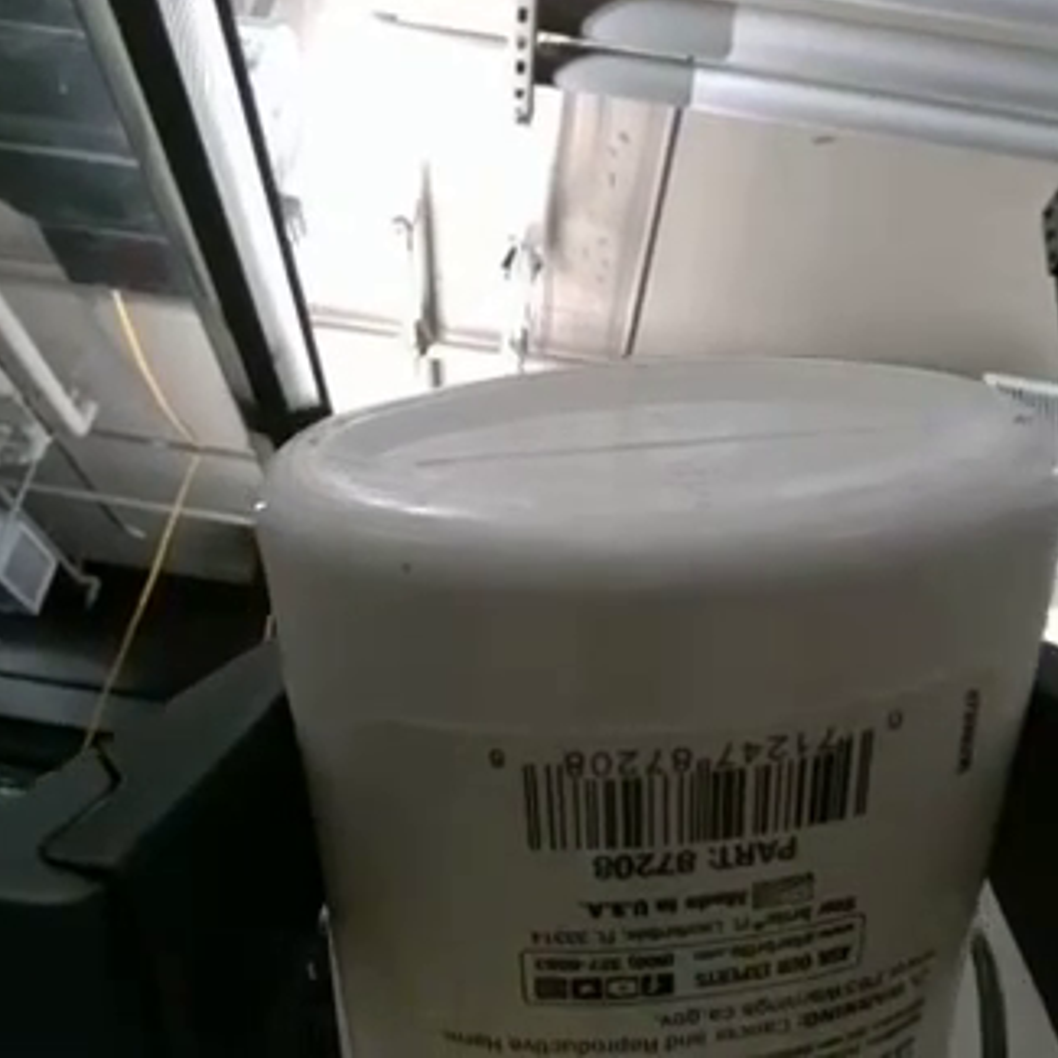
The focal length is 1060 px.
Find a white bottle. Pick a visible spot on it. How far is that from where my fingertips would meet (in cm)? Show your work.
Where the fingertips would meet: at (661, 666), depth ~ 11.0 cm
White bottle: at (662, 584), depth ~ 6.5 cm
Forward = object depth - fingertip depth = 6.5 - 11.0 = -4.5 cm
Right of the fingertips ~ -0.4 cm
Down from the fingertips ~ -1.3 cm
Total distance = sqrt(forward**2 + right**2 + down**2) = sqrt((-4.5)**2 + (-0.4)**2 + (-1.3)**2) = 4.7 cm
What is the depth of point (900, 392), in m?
0.091
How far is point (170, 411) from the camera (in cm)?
389.9
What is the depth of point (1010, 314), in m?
2.553
